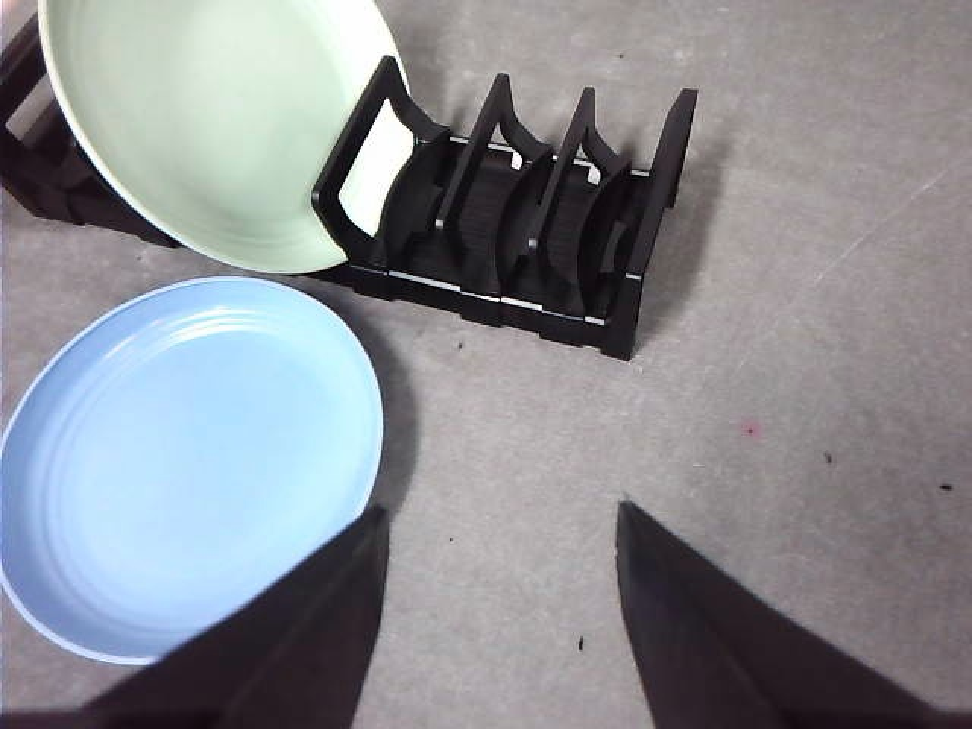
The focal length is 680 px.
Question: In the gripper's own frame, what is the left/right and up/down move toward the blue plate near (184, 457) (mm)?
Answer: left: 165, down: 105

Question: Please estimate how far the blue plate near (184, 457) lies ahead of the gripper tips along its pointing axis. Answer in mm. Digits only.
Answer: 215

